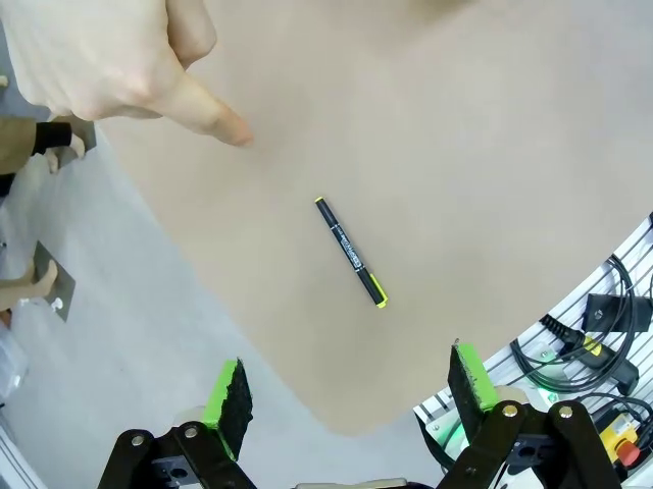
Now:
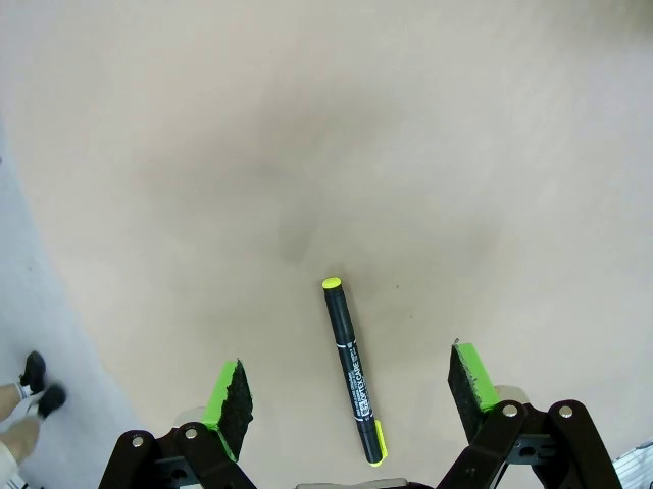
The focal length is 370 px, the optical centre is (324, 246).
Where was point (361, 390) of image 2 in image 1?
[351, 250]
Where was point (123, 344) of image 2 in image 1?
[227, 280]
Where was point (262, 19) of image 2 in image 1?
[256, 104]
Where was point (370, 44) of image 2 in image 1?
[301, 98]
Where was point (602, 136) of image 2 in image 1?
[419, 86]
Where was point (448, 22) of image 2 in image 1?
[328, 76]
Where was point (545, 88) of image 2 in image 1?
[379, 81]
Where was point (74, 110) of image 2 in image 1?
[181, 167]
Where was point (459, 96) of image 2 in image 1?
[342, 103]
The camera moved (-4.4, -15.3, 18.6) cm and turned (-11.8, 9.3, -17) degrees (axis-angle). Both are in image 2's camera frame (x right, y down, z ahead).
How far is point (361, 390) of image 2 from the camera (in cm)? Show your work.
In image 1: (351, 250)
Lens distortion: too large to triangulate
Depth by eye ≈ 19.0 cm
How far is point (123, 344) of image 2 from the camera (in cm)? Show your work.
In image 1: (227, 280)
Lens distortion: too large to triangulate
Depth by eye ≈ 21.0 cm
